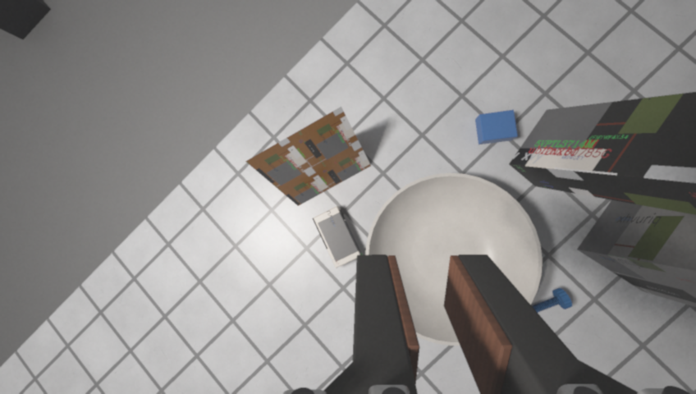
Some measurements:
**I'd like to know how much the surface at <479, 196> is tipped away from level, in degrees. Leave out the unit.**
53

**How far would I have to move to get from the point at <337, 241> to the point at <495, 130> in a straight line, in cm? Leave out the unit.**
19.4

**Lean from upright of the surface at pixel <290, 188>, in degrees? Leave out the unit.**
23

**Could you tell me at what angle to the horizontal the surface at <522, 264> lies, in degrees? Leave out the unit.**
57

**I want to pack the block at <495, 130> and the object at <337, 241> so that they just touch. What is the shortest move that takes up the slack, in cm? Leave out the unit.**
16.1

